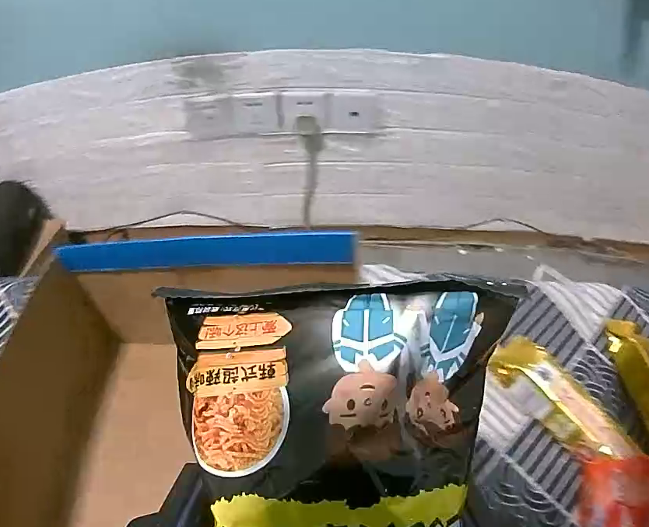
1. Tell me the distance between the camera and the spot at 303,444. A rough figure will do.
roughly 3 inches
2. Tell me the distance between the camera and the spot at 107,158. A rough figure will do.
roughly 35 inches
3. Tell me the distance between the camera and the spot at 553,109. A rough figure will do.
roughly 31 inches
